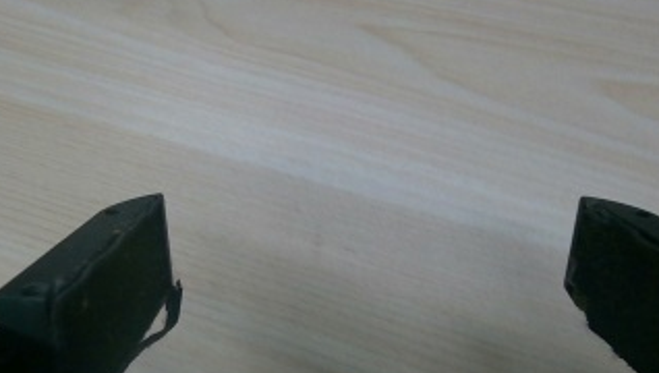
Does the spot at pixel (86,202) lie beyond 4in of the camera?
Yes
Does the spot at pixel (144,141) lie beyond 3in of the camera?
Yes
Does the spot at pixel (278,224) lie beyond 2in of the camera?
Yes
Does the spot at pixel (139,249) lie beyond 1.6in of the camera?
Yes
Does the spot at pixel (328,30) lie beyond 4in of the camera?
Yes
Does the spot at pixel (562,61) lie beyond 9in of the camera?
No
